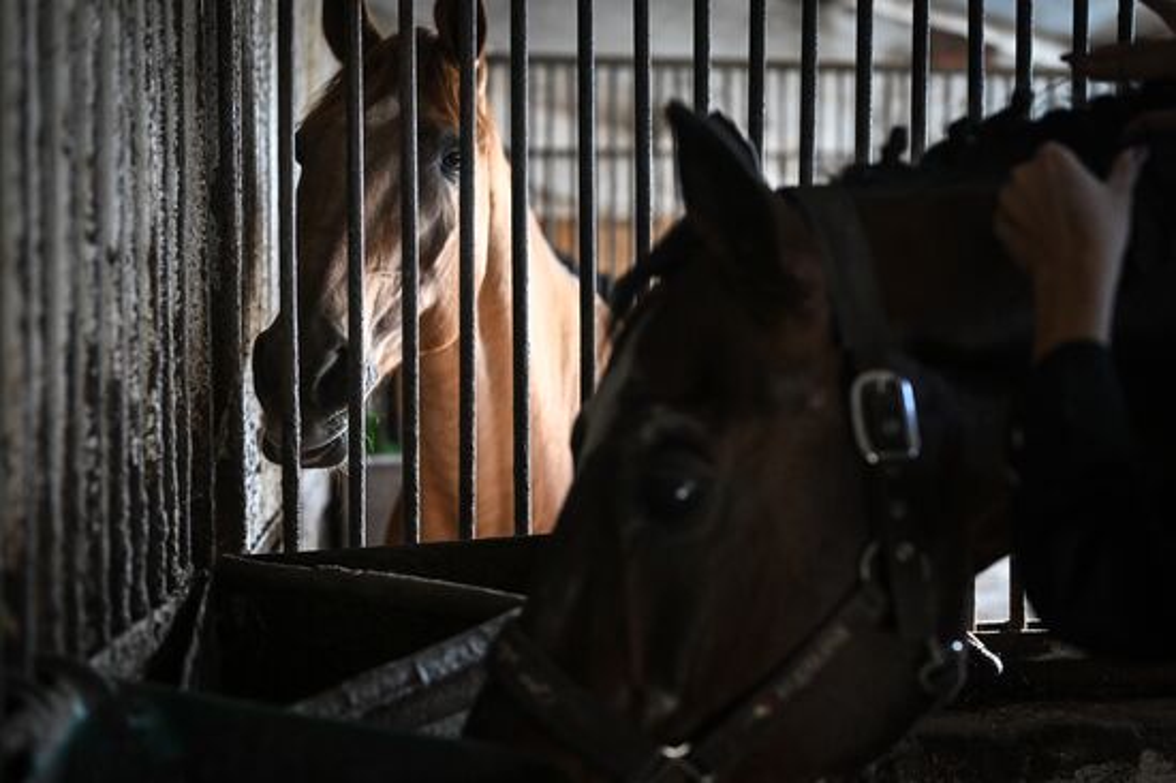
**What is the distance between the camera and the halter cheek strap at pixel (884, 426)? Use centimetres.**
Close to 122.9 centimetres.

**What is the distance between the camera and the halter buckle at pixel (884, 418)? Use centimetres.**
Close to 122.9 centimetres.

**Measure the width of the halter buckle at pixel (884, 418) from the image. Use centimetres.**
Close to 3.7 centimetres.

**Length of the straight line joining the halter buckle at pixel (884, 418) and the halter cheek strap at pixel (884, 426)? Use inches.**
They're about 0.2 inches apart.

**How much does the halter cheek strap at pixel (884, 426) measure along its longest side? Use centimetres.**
I'd put the halter cheek strap at pixel (884, 426) at 30.9 centimetres.

